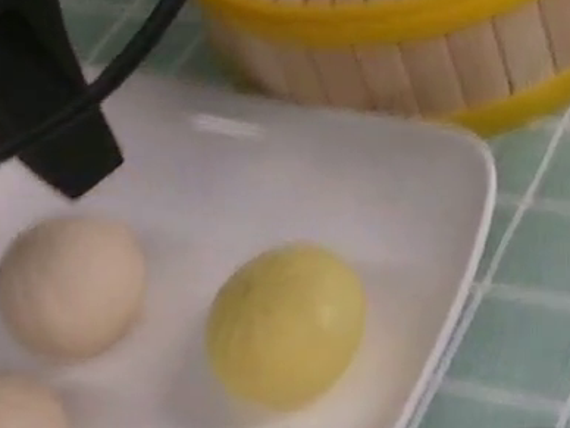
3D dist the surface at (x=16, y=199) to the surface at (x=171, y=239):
3 in
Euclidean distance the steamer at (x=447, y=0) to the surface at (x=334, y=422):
6 in
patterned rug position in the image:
not found
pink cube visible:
false
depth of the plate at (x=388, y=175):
20 in
